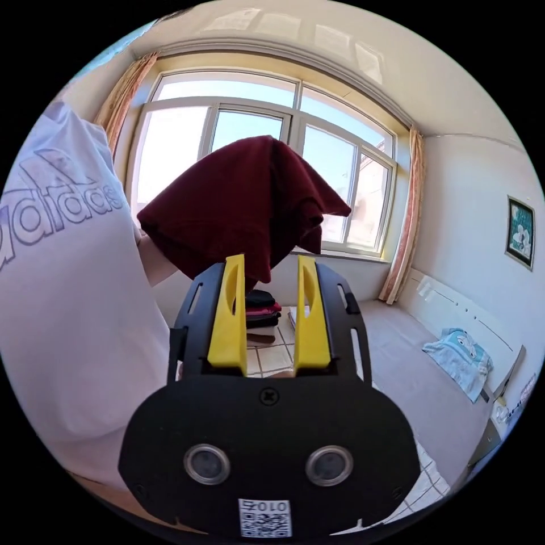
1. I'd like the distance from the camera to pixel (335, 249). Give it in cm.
About 155.6 cm.
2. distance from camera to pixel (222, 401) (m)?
About 0.042 m.
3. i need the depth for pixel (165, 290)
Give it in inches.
About 43.0 in.
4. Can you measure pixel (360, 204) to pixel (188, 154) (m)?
About 1.766 m.
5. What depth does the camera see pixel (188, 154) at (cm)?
About 95.7 cm.
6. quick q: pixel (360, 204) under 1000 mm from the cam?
No.
